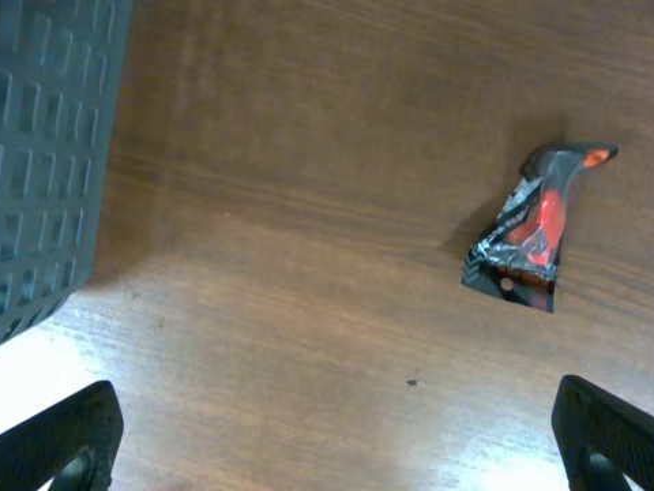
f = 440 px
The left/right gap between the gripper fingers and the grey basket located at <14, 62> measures 16.8 centimetres to the left.
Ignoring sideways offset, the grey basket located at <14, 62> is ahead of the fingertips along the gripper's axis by 17.2 centimetres.
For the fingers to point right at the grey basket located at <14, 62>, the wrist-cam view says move up.
